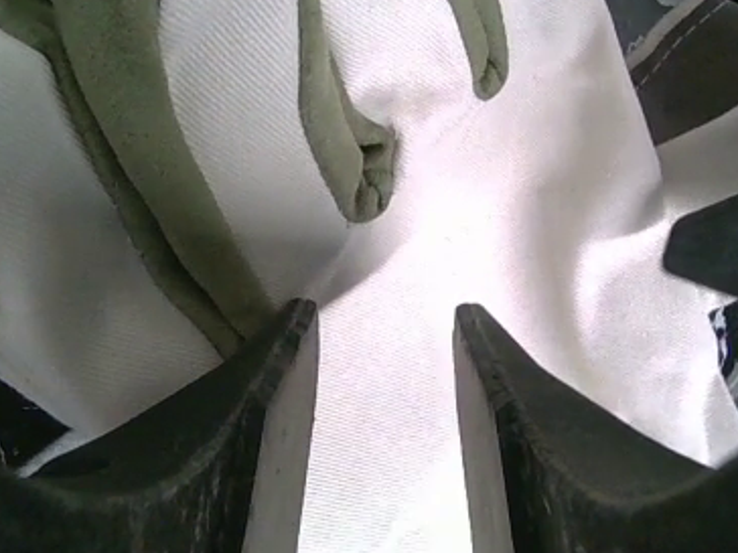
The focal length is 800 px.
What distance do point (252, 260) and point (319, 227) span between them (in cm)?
1.4

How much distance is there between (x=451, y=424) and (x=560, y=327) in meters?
0.04

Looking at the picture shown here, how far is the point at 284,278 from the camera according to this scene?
0.14m

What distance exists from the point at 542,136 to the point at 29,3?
0.12 metres

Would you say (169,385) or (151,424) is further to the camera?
(169,385)

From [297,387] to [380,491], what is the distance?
0.07 m

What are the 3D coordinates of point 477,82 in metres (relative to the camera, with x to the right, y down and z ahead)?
(0.022, -0.039, 0.157)

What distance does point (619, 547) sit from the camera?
0.05 metres

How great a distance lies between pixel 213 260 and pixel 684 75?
0.14 metres

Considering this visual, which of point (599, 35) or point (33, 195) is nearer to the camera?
point (33, 195)

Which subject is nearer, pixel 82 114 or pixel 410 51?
pixel 82 114

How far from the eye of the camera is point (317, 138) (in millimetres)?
126

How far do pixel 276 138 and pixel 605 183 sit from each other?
0.305 ft

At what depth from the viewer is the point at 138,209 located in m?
0.11

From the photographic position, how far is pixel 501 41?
0.16 m

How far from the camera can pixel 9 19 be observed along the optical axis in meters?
0.10

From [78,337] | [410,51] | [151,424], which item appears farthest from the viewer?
[410,51]

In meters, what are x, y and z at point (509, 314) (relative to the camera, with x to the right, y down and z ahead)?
(0.034, 0.009, 0.195)

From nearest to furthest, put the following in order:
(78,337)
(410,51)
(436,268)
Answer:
(78,337) → (410,51) → (436,268)

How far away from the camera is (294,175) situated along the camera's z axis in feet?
0.42

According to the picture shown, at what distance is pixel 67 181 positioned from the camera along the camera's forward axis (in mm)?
103

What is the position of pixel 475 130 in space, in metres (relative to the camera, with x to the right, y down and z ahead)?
(0.023, -0.031, 0.169)

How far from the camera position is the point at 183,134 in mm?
109
